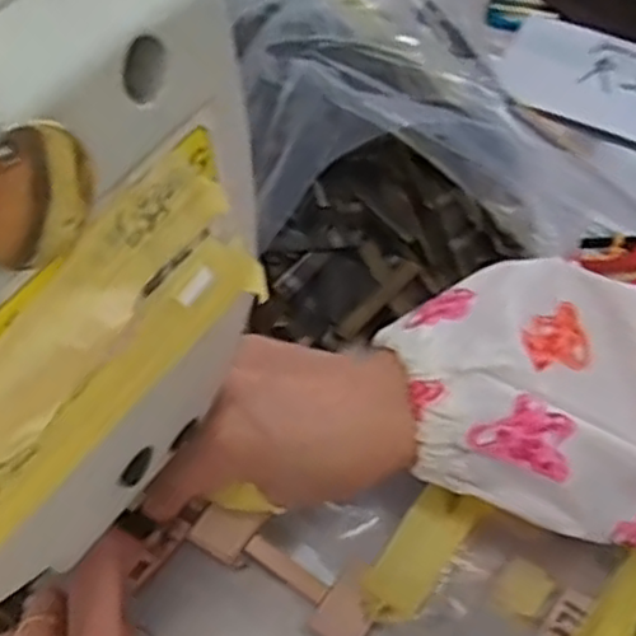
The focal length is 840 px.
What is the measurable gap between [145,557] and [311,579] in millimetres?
70

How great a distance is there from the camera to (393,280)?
42.4 centimetres

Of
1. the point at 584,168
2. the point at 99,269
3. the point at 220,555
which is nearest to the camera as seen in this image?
the point at 99,269

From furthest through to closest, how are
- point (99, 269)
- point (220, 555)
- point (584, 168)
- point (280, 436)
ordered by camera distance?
point (584, 168), point (220, 555), point (280, 436), point (99, 269)

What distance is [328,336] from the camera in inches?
15.88

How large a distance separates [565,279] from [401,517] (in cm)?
11.7

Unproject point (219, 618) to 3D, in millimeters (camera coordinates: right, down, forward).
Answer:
(-40, 124, 335)

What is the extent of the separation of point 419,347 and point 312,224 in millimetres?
138

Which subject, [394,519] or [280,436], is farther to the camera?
[394,519]

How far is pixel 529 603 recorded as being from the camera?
1.161 feet

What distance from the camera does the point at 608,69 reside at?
21.81 inches

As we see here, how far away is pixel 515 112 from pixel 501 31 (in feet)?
0.254

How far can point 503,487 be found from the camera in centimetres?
32.1

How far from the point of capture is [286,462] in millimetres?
313

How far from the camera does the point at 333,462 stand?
317 millimetres

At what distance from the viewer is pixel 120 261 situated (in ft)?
0.546

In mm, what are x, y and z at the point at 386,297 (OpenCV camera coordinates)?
(31, -9, 416)

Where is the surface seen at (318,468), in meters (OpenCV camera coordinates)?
(0.000, 0.058, 0.317)

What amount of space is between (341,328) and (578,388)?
4.69 inches

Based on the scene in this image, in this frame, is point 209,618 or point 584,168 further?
point 584,168

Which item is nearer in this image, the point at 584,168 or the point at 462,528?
the point at 462,528

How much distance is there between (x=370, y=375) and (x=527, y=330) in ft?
0.200

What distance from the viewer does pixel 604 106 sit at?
534mm
